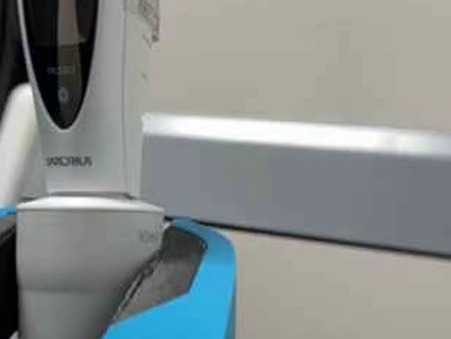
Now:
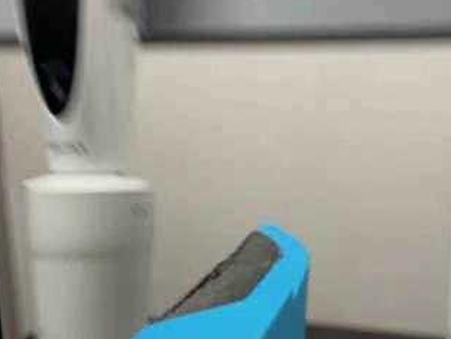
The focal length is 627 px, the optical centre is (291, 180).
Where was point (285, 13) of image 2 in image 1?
[324, 221]
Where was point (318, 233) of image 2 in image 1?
out of view
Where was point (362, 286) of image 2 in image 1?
out of view
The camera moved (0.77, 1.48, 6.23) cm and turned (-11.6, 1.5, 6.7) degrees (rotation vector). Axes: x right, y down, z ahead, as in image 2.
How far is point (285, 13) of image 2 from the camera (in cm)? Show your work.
In image 1: (324, 221)
Lens distortion: small
Corrected for the turn = (324, 221) rotated by (11.6, -1.5, -6.7) degrees = (305, 91)
Parallax in y = 91 − 13 = 78 px
Pixels from centre = 91 − 180 = -89 px
Depth = (focal length × move down − pixels from centre × move ahead) ÷ parallax = (627 × 1.48 − (-89) × 6.23) ÷ 78 = (927.96 − (-554.47)) ÷ 78 = 1482.43 ÷ 78 = 19.0 cm
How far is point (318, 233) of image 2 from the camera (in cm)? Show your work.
In image 1: out of view, so can't triangulate
Estimated depth ≈ 92.8 cm
